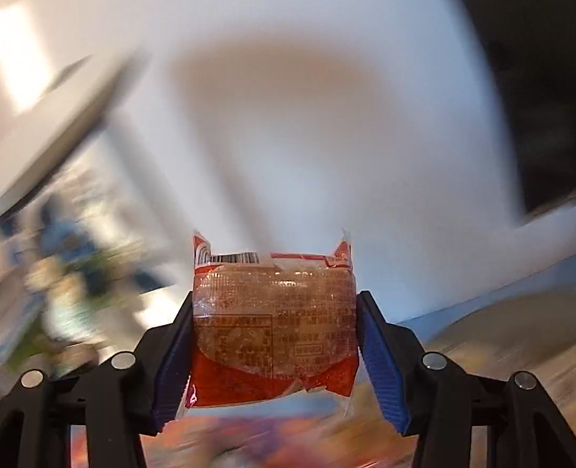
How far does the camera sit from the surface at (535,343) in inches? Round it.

8

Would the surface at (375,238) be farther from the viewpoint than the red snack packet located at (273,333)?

yes

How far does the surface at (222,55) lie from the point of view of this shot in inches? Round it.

11

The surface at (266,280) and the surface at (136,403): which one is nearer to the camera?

surface at (136,403)

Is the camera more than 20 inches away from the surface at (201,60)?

no

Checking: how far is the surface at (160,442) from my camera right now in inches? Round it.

14

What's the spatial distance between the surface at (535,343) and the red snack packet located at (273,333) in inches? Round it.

10

